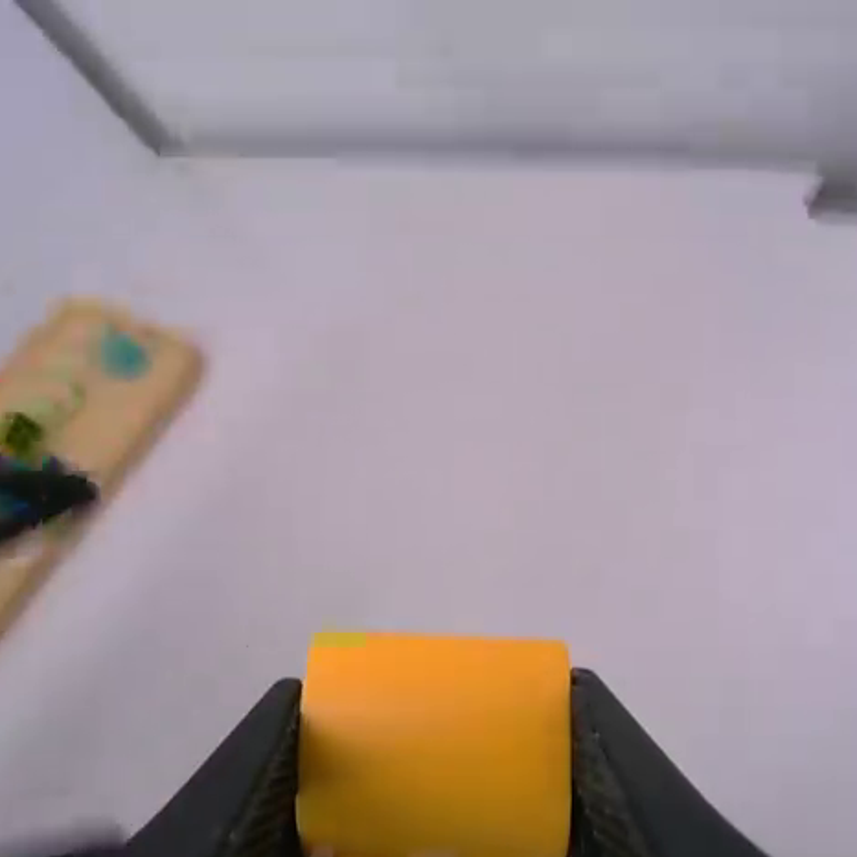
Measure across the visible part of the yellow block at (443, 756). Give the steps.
Real span ≈ 3.1 cm
Edges: (300, 756), (569, 756)
Span in the image = 569 - 300 = 269 px
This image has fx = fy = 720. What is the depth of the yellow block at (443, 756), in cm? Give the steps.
Depth = focal length · real span / span in the image = 720 · 3.1 / 269 = 8.3 cm
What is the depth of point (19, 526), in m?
0.212
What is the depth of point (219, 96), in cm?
66.4
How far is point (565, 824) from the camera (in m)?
0.079
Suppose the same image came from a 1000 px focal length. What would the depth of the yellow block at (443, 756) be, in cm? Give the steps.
Depth = focal length · real span / span in the image = 1000 · 3.1 / 269 = 11.5 cm
